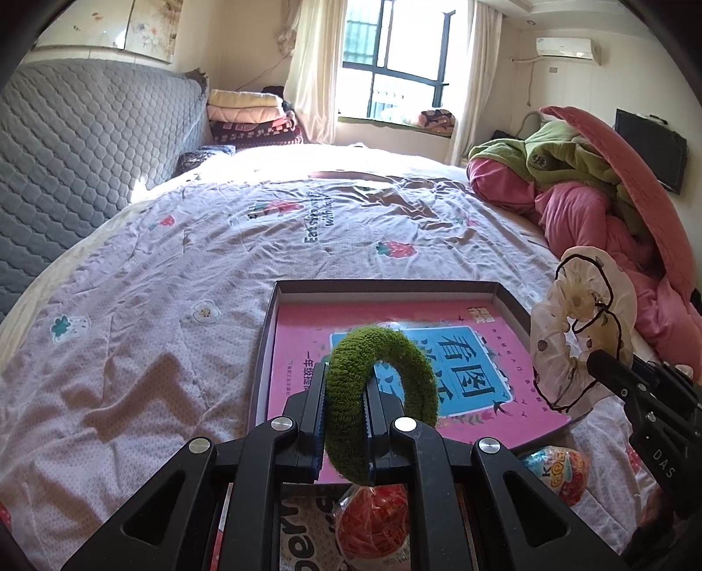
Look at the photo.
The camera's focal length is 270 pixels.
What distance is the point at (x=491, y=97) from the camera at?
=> Approx. 2149 millimetres.
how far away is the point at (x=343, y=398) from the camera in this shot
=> Approx. 96 millimetres.
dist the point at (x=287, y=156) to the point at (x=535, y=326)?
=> Approx. 1163 millimetres.
